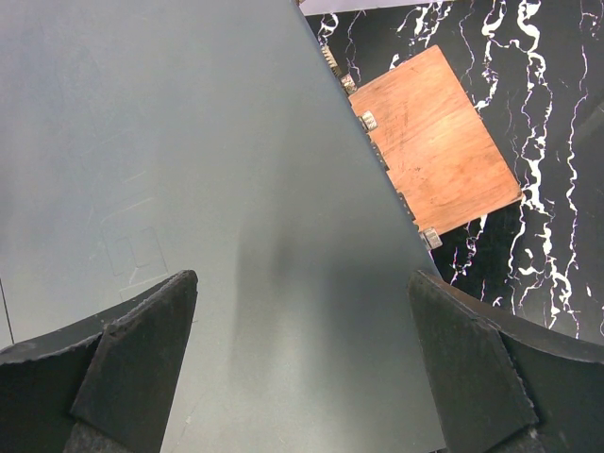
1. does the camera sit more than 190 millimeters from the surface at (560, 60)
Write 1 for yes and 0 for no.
1
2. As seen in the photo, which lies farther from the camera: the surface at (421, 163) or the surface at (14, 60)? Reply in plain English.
That's the surface at (421, 163).
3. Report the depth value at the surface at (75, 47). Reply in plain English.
I'd estimate 250 millimeters.
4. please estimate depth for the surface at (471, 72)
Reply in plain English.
462 millimeters or so.
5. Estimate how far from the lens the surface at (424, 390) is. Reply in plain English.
147 millimeters or so.
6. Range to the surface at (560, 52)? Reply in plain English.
Roughly 431 millimeters from the viewpoint.
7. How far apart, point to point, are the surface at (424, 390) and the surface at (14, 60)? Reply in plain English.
~353 millimeters
